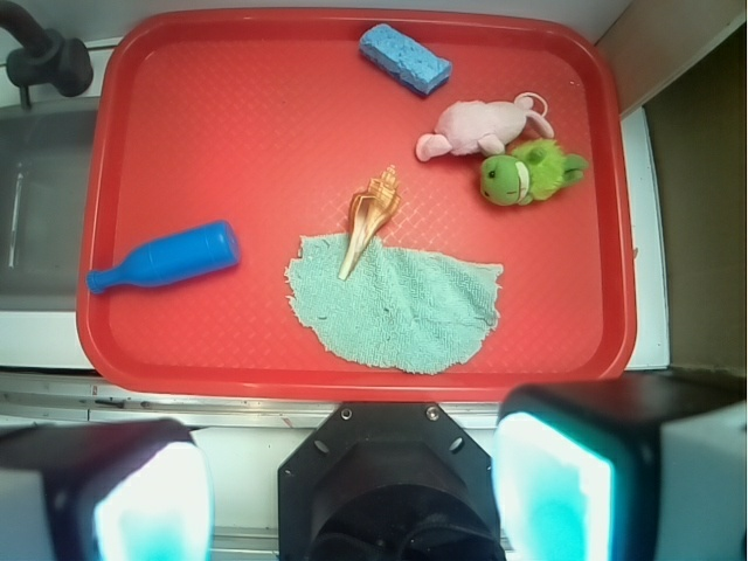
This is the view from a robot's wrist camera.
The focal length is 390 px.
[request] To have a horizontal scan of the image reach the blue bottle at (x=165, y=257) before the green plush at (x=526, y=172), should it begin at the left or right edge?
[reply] left
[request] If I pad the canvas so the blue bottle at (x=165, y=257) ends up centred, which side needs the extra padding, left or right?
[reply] left
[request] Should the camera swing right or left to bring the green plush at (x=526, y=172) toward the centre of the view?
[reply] right
